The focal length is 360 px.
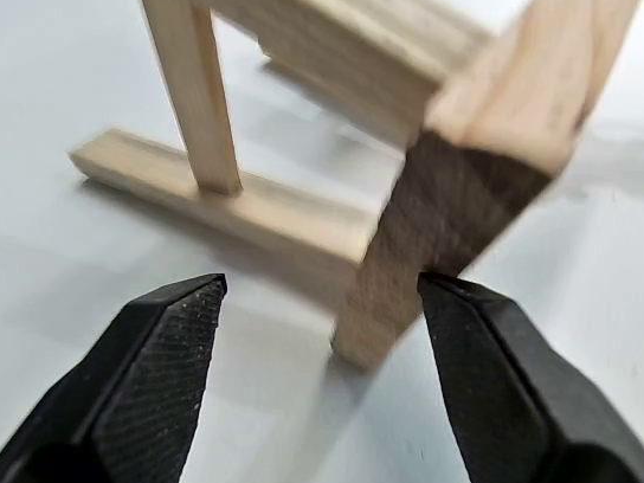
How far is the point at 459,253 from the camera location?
7.9cm

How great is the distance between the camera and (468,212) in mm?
71

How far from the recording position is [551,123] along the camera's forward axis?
0.215 feet

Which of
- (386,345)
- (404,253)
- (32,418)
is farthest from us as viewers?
(386,345)

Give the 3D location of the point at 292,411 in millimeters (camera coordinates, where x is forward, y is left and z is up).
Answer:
(147, 12, -71)

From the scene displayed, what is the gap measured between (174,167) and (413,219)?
0.183 meters

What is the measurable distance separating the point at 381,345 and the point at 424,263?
0.059 metres

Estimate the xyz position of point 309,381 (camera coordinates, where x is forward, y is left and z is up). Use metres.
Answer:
(0.155, 0.005, -0.062)

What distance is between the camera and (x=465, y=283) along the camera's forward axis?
8.0cm

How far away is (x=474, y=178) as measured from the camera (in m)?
0.069

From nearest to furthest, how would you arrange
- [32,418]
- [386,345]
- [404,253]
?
1. [32,418]
2. [404,253]
3. [386,345]

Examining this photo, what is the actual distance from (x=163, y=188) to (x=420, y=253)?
173 mm

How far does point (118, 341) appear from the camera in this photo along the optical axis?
0.060 metres

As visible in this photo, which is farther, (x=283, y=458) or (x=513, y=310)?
(x=283, y=458)

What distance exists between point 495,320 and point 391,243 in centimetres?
3.1

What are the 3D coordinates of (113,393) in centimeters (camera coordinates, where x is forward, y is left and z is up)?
(5.2, 3.2, -2.3)

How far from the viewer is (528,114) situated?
0.218ft

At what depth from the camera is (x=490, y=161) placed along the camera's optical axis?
0.066 metres

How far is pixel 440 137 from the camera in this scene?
6.7cm

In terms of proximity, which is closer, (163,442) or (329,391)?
(163,442)

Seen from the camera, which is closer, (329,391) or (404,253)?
(404,253)

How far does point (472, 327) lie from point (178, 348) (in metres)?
0.058

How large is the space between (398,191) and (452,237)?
0.050 ft
